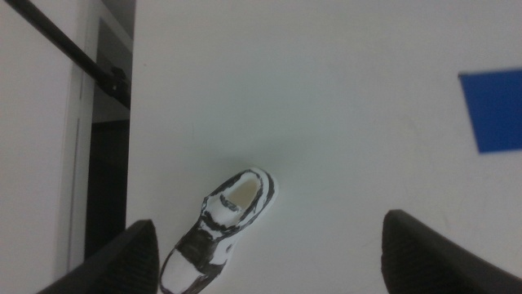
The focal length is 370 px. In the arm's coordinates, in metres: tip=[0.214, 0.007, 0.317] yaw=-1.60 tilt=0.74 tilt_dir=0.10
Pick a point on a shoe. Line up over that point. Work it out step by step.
Shoe: pixel (218, 233)
Spot straight below the gripper: (305, 268)
Error right in the image ≈ -0.077 m
Error up in the image ≈ 0.034 m
Image right, in the arm's axes = (cos(yaw), sin(yaw)) = (cos(-1.60), sin(-1.60)) = (-0.029, -1.000)
Image up, in the arm's axes = (-sin(yaw), cos(yaw)) = (1.000, -0.029)
Move = error right × image right + error up × image up = -0.077 × (-0.029, -1.000) + 0.034 × (1.000, -0.029) = (0.036, 0.076) m
New position = tip + move = (0.214, 0.007) + (0.036, 0.076) = (0.250, 0.083) m
Length of the move = √(0.036² + 0.076²) = 0.084 m
Already lined up (within 0.02 m)? 0.084 ≥ 0.02, so no
